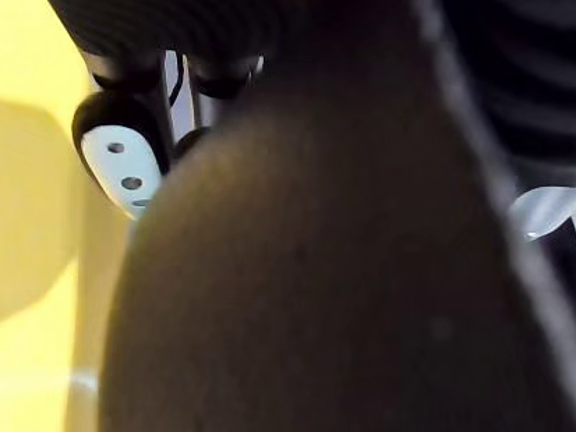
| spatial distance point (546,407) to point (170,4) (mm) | 77 |
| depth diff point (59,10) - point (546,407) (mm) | 43 |
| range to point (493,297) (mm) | 44 |
